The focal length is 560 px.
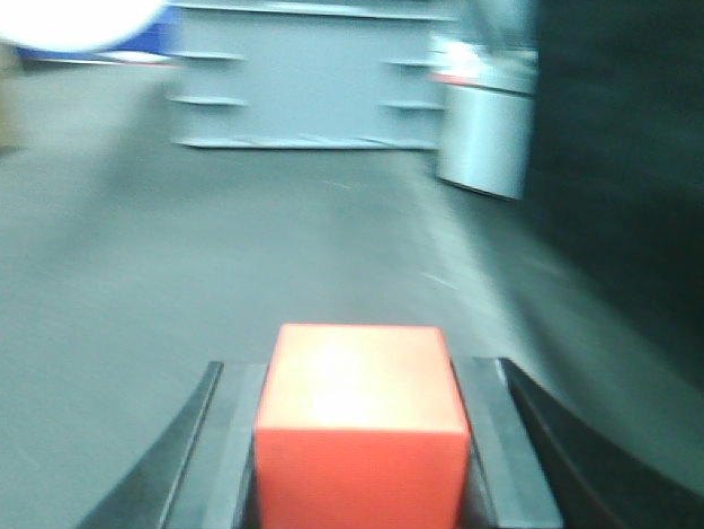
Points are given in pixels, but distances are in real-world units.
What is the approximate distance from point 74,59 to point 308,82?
0.86 meters

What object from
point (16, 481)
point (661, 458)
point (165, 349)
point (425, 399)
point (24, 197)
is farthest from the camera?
point (24, 197)

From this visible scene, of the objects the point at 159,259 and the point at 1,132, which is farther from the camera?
the point at 1,132

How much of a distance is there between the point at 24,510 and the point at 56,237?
1.210ft

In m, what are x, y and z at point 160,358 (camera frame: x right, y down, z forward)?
(-0.150, 0.073, 0.441)

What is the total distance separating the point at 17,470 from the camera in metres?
0.34

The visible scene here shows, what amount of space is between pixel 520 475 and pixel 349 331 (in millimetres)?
40

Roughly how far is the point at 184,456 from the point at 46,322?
1.494ft

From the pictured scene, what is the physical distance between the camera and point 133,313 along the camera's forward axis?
19.47 inches

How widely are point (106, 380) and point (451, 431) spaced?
380 millimetres

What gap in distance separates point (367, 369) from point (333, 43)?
0.79 metres

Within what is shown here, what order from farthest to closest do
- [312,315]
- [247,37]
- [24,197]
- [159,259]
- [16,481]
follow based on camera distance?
[247,37] → [24,197] → [159,259] → [312,315] → [16,481]

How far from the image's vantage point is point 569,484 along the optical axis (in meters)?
0.08

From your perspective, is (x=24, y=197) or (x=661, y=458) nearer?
(x=661, y=458)

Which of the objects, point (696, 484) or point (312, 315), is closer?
point (696, 484)

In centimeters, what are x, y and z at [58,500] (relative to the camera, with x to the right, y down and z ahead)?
(-16.7, 13.4, 32.4)

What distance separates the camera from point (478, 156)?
0.74m

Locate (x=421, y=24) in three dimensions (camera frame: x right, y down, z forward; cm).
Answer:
(10.2, -35.2, 80.6)

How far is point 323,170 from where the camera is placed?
0.84m

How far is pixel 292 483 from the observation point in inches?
3.52

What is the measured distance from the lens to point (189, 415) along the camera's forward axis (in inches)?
3.75

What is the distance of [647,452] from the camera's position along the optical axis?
383 millimetres

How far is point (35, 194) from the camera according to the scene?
70.8 centimetres
